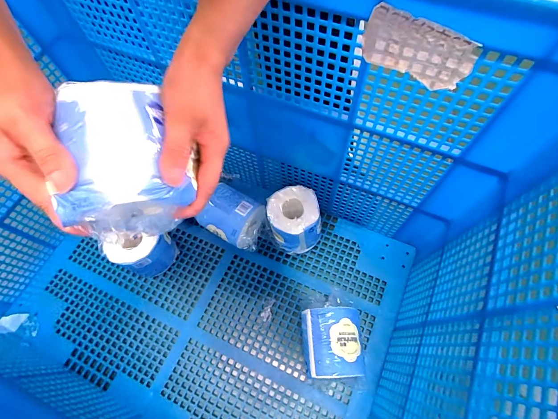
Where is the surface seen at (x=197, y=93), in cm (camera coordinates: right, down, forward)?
(-6.5, -9.1, 24.0)

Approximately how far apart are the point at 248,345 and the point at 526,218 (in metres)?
0.501

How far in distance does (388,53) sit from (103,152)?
288 mm

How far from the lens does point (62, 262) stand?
683mm

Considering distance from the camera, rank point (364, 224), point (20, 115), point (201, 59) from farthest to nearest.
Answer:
point (364, 224)
point (201, 59)
point (20, 115)

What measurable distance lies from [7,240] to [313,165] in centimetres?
60.9

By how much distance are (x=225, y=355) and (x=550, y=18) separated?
0.649 meters

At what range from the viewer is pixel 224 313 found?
62.9 cm

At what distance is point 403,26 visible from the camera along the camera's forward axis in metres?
0.289

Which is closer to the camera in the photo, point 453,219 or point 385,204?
point 453,219

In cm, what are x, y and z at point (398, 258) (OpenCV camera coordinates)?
(25.8, 10.7, 65.9)

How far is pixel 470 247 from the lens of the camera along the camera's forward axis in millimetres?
417

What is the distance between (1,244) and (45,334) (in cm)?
19.9

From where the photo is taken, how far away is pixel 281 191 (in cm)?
61.4

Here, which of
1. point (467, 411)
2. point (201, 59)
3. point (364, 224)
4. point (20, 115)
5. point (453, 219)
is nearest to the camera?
point (20, 115)

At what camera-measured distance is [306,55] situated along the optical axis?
0.364 m

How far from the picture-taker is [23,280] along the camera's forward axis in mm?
652

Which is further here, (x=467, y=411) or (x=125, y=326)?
(x=125, y=326)

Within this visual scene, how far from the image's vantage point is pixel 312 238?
2.089ft

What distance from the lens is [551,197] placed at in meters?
0.287

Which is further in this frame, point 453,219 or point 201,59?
point 453,219

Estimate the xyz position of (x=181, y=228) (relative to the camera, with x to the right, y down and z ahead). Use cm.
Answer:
(-22.6, 4.5, 70.4)

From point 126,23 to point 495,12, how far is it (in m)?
0.471
